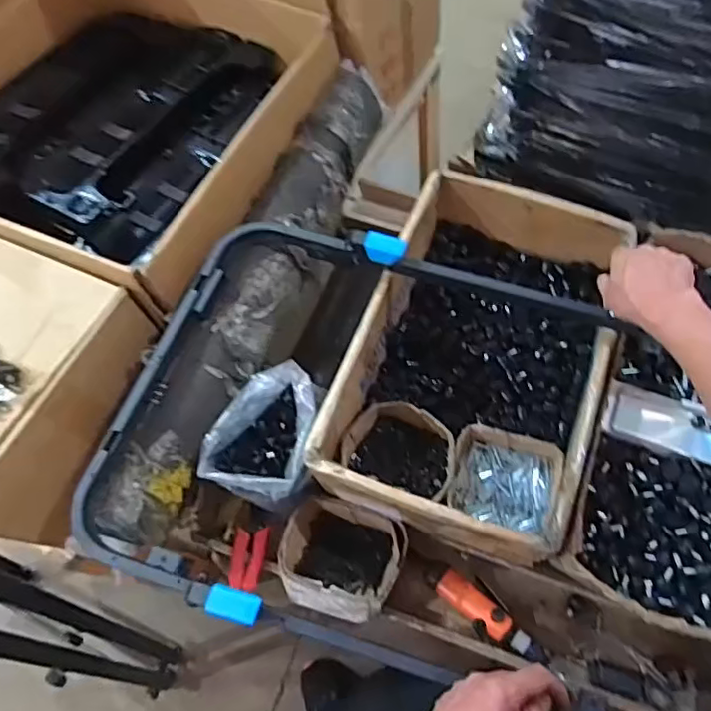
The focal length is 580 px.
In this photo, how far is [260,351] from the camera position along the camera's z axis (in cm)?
87.0

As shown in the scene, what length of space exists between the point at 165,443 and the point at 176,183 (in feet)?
1.571

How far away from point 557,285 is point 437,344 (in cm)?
24.7

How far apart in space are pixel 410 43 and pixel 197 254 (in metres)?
0.698

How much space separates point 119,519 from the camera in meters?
0.764

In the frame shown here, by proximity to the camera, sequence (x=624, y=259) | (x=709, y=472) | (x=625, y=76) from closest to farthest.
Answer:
(x=624, y=259) < (x=709, y=472) < (x=625, y=76)

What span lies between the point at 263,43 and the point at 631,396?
0.958m

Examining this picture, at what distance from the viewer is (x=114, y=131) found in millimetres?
1052

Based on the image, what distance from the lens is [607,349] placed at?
2.528 feet

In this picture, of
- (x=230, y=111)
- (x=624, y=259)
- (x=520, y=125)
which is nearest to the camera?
(x=624, y=259)

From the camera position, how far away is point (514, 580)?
0.862 m

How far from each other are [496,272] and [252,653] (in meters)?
1.093

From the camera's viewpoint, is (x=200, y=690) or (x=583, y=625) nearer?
(x=583, y=625)

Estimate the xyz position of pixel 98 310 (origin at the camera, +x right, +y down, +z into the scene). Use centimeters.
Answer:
(-33.2, -6.0, 83.0)

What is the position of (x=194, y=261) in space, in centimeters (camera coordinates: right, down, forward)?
(-22.5, -13.7, 88.7)

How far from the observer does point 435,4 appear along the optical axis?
1210mm

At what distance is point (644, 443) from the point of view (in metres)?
0.806

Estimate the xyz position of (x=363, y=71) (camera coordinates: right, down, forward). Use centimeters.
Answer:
(2.1, -52.3, 106.8)

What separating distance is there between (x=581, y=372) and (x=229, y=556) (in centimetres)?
60.8

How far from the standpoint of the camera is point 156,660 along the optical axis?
4.502 ft

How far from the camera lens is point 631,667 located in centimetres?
78.6

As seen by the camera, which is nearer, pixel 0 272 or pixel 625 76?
pixel 0 272

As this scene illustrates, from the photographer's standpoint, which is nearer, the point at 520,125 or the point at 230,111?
the point at 230,111
